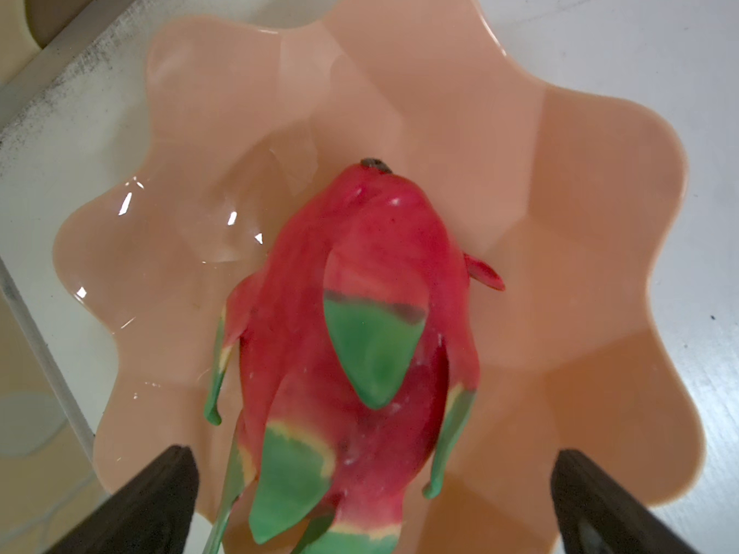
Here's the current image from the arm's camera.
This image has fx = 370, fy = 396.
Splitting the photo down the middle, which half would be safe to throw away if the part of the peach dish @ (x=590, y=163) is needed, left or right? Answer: left
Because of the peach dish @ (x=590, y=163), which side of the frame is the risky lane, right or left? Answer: right
